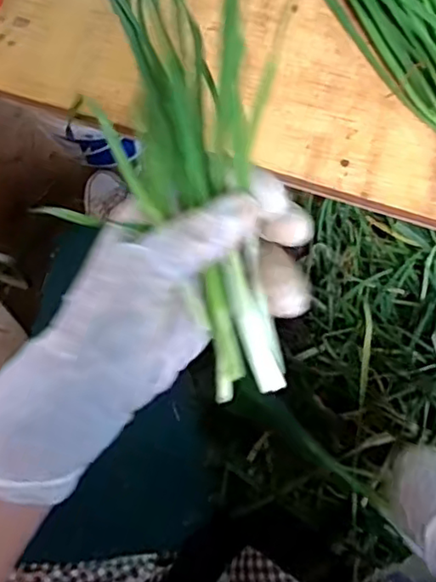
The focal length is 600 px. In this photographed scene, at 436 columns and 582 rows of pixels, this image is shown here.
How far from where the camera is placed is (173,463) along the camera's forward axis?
1.748 feet

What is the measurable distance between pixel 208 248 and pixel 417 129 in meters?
0.230

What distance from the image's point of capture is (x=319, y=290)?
98.0cm

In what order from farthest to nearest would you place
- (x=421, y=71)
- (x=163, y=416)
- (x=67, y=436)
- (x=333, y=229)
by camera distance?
(x=333, y=229) → (x=163, y=416) → (x=421, y=71) → (x=67, y=436)

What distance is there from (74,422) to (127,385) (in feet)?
0.101

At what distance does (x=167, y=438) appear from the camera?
1.747ft

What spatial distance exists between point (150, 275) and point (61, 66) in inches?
9.50

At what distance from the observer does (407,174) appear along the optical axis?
0.405m

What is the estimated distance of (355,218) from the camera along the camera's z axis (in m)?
0.998

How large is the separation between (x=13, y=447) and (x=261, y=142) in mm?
237

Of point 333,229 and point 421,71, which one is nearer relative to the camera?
point 421,71

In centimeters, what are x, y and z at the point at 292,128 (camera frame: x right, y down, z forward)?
(5.2, -11.3, 40.7)

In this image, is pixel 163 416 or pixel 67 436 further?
pixel 163 416

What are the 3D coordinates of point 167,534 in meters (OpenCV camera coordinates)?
(-0.042, 0.179, 0.524)

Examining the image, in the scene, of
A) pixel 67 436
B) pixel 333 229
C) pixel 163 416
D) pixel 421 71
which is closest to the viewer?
pixel 67 436

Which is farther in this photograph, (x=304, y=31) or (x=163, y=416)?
(x=163, y=416)

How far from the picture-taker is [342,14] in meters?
0.424

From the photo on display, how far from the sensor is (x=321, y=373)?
0.925 meters

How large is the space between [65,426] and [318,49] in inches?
12.06

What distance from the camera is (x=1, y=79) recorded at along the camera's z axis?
1.332 ft

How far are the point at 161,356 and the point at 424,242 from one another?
0.776 metres

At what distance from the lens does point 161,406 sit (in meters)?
0.532

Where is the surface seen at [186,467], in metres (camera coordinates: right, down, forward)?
(-0.028, 0.135, 0.537)
